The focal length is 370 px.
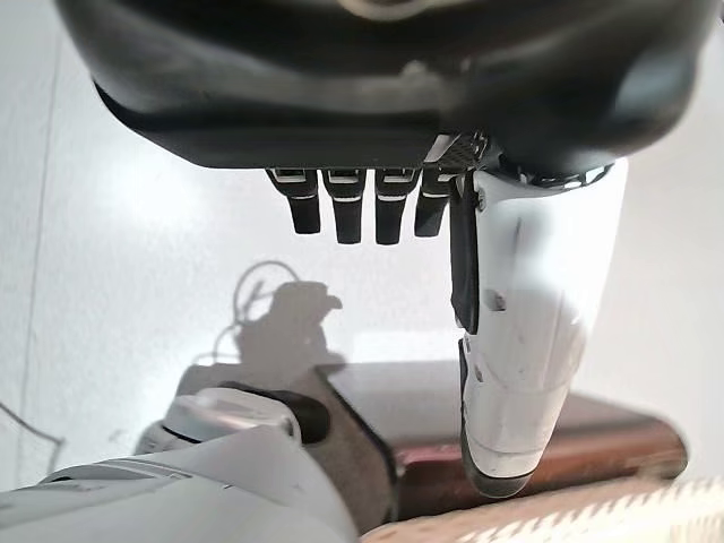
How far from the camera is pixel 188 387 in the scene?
522mm

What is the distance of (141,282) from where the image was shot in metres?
0.53

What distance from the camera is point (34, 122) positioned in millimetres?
536

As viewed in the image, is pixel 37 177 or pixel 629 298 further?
pixel 629 298

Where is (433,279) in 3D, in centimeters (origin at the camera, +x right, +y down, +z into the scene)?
(11.1, 2.5, 66.0)

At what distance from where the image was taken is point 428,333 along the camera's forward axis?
0.64 metres

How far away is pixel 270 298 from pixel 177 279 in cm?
13.7

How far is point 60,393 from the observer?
48.2 centimetres

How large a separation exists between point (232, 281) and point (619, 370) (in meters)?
0.73

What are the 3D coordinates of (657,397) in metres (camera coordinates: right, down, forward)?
(0.560, 0.258, 0.720)

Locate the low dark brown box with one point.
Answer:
[420, 419]

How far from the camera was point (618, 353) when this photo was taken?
71.4 cm

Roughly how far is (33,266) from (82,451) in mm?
257

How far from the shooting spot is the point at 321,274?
60.7 centimetres

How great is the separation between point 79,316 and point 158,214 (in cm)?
17.4

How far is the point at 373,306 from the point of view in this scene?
0.62m

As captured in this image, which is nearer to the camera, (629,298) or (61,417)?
(61,417)
